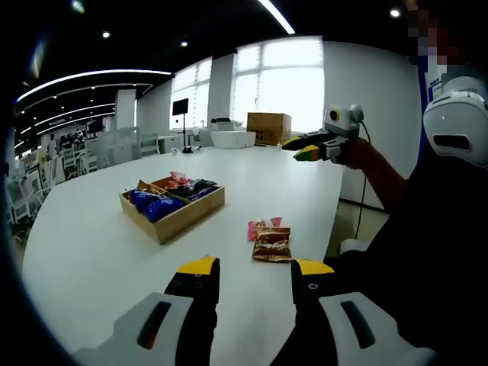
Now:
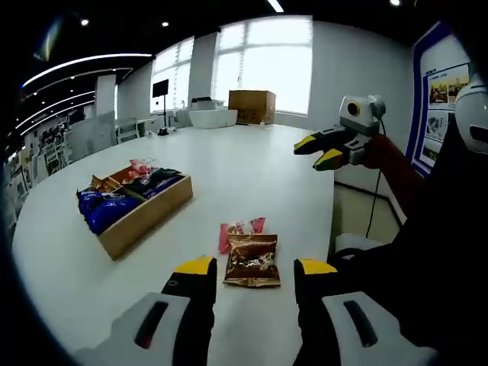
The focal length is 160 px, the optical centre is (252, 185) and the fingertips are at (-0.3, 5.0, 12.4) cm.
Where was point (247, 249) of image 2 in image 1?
[268, 236]
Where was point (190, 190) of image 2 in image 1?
[223, 198]
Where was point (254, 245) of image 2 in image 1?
[274, 234]
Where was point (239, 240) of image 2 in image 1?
[263, 230]
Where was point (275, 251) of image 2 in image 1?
[288, 239]
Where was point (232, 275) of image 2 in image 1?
[257, 253]
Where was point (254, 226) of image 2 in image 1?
[273, 222]
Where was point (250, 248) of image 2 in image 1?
[271, 236]
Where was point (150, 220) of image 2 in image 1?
[191, 219]
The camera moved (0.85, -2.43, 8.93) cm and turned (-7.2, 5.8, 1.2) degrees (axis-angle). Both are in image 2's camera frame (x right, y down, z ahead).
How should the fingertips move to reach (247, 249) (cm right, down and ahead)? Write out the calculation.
Same point in image 1: (268, 236)
Lens distortion: small
Corrected for the turn = (268, 236) rotated by (7.2, -5.8, -1.2) degrees = (252, 214)
Disparity in y = 214 - 249 = -35 px
Pixels from centre = 214 - 185 = 29 px
Depth = (focal length × move down - pixels from centre × move ahead) / disparity = (160 × (-2.43) - 29 × 8.93) / (-35) = (-388.8 - 258.97) / (-35) = -647.77 / (-35) = 18.5 cm
Right of the camera ≈ -0.7 cm
Down from the camera ≈ 7.9 cm
From the fingertips = (right, down, depth) - fingertips = (-0.7, 7.9, 18.5) - (-0.3, 5.0, 12.4) = (-0.4, 2.9, 6.1) cm
Between the fingers? no
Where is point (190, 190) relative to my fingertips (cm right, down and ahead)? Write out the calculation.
Same point in image 1: (223, 198)
Lens distortion: too large to triangulate
Depth ≈ 29.4 cm
Right of the camera ≈ -12.1 cm
Down from the camera ≈ 1.0 cm
From the fingertips = (right, down, depth) - fingertips = (-12.1, 1.0, 29.4) - (-0.3, 5.0, 12.4) = (-11.8, -4.0, 17.0) cm
Between the fingers? no
